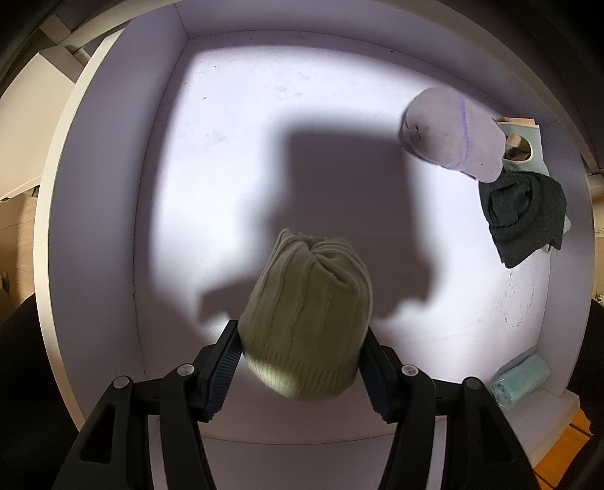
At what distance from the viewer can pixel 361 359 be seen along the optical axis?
9.0 cm

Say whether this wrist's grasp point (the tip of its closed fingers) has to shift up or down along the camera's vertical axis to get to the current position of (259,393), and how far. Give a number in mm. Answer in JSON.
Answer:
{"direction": "down", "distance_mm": 61}

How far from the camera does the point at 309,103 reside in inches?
4.72

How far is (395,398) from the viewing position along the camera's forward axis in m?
0.06

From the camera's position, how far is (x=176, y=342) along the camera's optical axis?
0.428 ft

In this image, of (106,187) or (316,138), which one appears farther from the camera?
(316,138)

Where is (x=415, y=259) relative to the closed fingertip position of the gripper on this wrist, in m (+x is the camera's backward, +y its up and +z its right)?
(-0.006, 0.036, 0.077)

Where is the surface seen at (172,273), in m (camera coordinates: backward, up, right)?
(-0.126, -0.007, -0.075)

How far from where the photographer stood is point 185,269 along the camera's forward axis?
12.6cm

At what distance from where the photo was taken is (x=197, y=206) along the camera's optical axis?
0.12m

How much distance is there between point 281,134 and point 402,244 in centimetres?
10.1

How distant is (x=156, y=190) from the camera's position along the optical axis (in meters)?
0.12

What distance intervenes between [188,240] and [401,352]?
0.523 feet

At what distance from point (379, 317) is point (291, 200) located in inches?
3.58

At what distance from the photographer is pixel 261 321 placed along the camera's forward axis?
0.291 ft

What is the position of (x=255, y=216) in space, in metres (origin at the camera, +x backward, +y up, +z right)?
(-0.126, 0.025, -0.023)

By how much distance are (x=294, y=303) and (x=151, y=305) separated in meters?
0.10

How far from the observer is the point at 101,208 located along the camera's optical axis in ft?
0.28

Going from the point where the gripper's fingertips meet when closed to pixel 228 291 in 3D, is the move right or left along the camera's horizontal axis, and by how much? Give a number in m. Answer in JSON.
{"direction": "left", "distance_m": 0.039}

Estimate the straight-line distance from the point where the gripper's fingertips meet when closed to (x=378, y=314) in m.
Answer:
0.05

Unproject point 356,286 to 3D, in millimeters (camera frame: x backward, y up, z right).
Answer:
(-86, -10, 23)

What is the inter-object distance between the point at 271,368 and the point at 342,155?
11.9cm

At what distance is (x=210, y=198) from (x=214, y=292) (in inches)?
2.15

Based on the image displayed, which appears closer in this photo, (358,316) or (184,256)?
(358,316)
